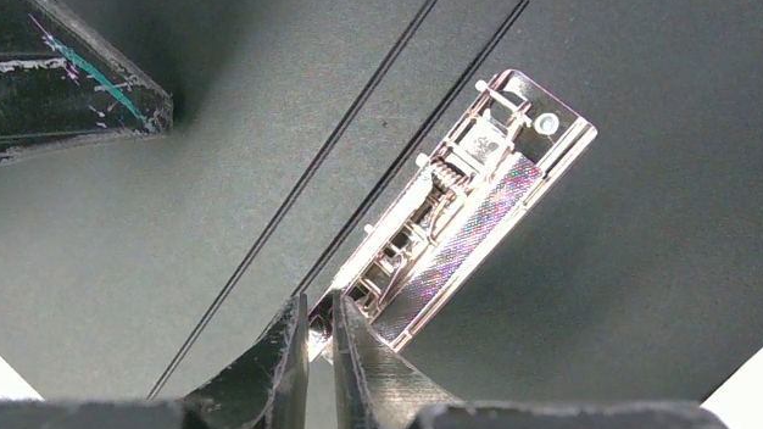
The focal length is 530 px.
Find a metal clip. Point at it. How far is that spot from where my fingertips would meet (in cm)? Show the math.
Where the fingertips would meet: at (320, 307), depth: about 15.0 cm
Metal clip: at (458, 216), depth: about 14.6 cm
Forward = object depth - fingertip depth = 14.6 - 15.0 = -0.4 cm
Right of the fingertips: about 3.8 cm
Down from the fingertips: about -2.6 cm
Total distance = sqrt(forward^2 + right^2 + down^2) = sqrt((-0.4)^2 + 3.8^2 + (-2.6)^2) = 4.6 cm
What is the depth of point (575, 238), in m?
0.139
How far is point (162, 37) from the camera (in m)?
0.168
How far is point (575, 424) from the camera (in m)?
0.033
